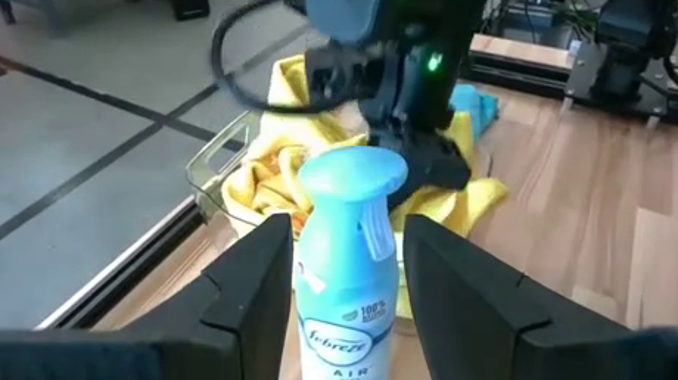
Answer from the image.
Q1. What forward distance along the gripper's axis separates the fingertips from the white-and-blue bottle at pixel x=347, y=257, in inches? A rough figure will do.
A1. 4 inches

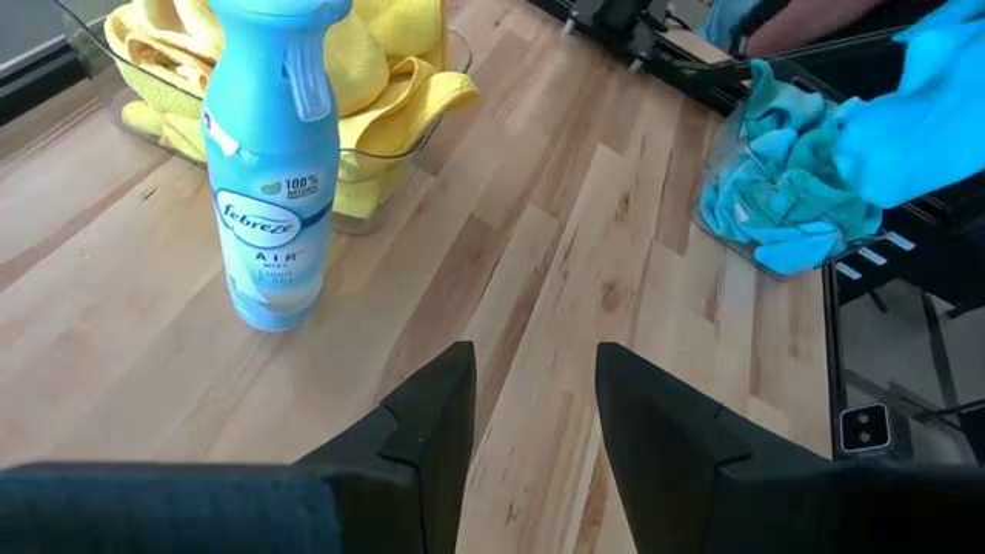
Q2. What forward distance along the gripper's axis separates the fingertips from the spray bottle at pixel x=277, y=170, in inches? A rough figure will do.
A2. 5 inches

